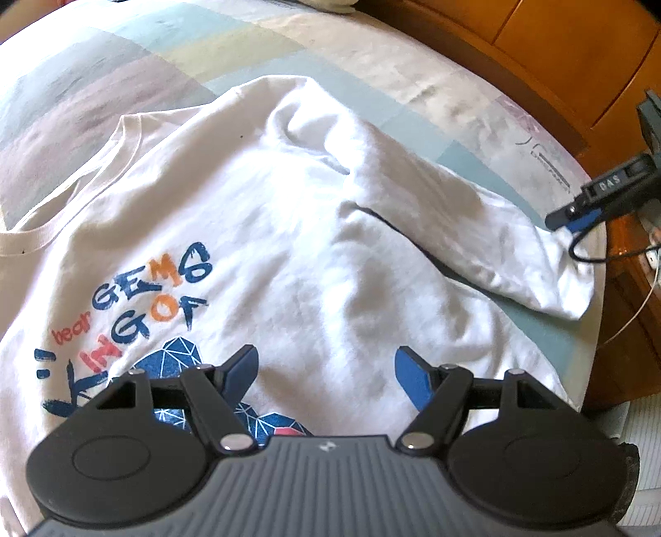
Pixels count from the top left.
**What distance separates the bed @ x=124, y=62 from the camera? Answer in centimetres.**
27.3 cm

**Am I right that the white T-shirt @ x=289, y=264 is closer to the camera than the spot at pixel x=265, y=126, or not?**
Yes

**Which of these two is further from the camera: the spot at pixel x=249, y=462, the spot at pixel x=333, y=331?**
The spot at pixel x=333, y=331

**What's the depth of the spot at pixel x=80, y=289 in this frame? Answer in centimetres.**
15.5 cm

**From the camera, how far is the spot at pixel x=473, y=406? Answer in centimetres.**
8.7 cm

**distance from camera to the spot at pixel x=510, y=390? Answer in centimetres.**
7.5 cm

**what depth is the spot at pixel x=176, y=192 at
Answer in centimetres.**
20.5 cm

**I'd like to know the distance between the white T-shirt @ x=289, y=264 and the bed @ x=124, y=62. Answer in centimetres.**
39.2 cm

